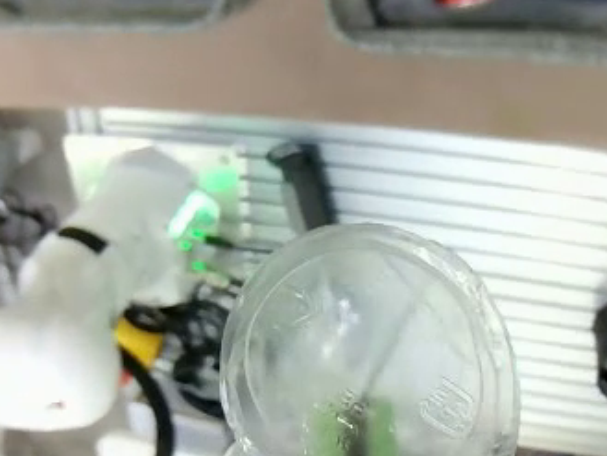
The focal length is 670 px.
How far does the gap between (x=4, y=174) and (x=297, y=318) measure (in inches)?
72.69

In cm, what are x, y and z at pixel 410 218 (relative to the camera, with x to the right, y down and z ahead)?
(12.4, -1.1, 77.9)

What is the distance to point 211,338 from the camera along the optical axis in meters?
0.944

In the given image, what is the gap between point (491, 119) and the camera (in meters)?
0.548

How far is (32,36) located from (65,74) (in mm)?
54

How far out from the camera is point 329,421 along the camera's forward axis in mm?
95

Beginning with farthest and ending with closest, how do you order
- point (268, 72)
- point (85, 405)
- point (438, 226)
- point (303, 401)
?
point (438, 226) → point (268, 72) → point (85, 405) → point (303, 401)

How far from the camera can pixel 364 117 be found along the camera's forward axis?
22.84 inches

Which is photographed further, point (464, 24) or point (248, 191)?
point (248, 191)

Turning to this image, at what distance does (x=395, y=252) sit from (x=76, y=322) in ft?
1.633

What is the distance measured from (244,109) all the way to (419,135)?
8.52 inches

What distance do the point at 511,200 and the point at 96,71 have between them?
1.517 ft

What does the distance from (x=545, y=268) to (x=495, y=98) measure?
303 millimetres

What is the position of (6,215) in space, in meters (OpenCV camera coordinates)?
(-0.922, -0.049, 1.966)

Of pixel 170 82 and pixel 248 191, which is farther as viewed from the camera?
pixel 248 191

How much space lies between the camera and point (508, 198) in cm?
73.4

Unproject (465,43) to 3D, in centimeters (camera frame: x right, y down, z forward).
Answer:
(11.2, -12.9, 45.0)

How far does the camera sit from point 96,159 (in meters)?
0.846

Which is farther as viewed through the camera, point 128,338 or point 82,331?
point 128,338

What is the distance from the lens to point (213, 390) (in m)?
0.988

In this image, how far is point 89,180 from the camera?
0.860 metres

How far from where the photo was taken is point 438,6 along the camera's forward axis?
500mm

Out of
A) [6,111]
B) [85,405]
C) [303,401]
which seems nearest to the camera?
[303,401]
